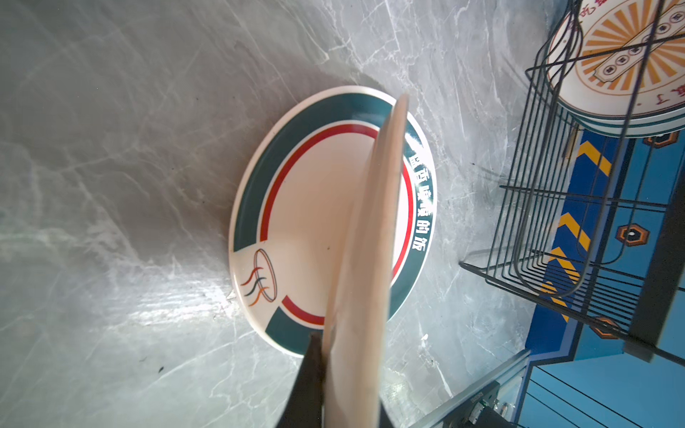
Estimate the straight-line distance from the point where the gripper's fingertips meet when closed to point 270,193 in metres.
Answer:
0.083

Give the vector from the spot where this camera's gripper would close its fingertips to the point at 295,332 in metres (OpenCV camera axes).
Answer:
(-0.025, 0.026, 0.068)

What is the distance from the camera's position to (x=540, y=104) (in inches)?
14.41

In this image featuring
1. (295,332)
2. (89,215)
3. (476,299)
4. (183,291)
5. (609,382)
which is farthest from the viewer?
(609,382)

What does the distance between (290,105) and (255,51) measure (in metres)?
0.031

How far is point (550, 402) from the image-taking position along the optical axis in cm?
59.3

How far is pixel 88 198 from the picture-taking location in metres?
0.105

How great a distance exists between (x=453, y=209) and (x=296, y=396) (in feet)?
0.865

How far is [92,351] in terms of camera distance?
115mm

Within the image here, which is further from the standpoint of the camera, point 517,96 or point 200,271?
point 517,96

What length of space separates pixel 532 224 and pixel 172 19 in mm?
574

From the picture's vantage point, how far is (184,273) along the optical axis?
5.17 inches

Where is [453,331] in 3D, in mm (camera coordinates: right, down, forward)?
(169, 161, 339)

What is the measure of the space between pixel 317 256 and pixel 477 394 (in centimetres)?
46.9

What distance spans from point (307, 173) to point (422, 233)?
0.417ft

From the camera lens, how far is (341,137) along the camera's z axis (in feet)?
0.532

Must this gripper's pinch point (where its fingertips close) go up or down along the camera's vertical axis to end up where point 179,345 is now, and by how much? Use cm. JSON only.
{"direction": "down", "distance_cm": 2.1}

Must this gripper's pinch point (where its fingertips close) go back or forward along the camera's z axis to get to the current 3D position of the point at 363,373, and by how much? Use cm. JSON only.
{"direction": "back", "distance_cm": 3.7}

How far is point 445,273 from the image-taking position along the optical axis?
0.964ft

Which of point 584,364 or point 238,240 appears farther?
point 584,364

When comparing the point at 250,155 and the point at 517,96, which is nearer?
the point at 250,155

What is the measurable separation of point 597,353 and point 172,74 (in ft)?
2.838

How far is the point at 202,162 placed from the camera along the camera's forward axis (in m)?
0.126

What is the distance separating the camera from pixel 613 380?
515 millimetres

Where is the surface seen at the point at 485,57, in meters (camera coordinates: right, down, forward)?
(0.165, -0.155, 0.261)

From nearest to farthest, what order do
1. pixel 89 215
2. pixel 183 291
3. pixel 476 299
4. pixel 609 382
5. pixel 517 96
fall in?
1. pixel 89 215
2. pixel 183 291
3. pixel 517 96
4. pixel 476 299
5. pixel 609 382

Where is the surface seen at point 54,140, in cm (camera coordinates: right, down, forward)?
(-11.2, -2.6, 9.6)
